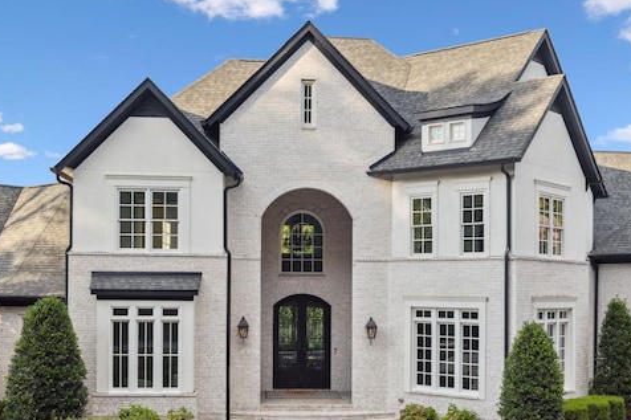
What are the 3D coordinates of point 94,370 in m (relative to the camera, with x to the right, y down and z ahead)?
(-5.53, 4.02, 19.99)

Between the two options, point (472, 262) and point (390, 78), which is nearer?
point (472, 262)

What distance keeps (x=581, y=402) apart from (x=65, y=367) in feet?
40.8

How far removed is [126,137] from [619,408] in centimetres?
1439

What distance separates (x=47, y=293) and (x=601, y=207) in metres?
17.3

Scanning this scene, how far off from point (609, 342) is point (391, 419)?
6.32 metres

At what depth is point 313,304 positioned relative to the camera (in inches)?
944

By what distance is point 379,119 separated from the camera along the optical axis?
2181 cm

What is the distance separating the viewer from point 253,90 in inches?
848

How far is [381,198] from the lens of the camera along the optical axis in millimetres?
21636

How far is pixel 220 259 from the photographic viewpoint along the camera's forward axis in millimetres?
20516

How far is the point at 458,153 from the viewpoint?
2028cm

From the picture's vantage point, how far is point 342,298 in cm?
2392

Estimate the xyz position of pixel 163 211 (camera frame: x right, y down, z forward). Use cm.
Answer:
(-394, 3, 2057)

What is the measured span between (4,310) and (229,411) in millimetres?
6761

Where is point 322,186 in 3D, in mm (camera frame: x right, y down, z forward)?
(203, -657, 21559)

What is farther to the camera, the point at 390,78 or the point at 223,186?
the point at 390,78

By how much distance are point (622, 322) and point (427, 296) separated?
18.2ft

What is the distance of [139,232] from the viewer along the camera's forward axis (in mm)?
20588

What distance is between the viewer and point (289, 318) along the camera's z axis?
946 inches

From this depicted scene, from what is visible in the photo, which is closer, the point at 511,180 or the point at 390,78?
the point at 511,180
